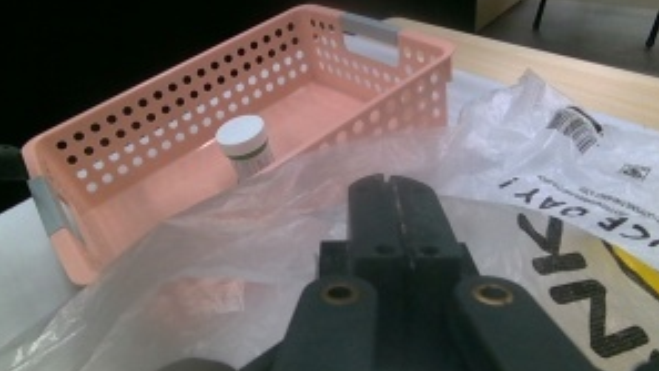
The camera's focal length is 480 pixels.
<question>From the camera's view, compared with the white lid, is the pink perforated basket at (127, 163) right or left?</question>
<answer>left</answer>
<question>Is the measured width of the white lid below 8 cm? Answer yes or no.</question>
<answer>yes</answer>
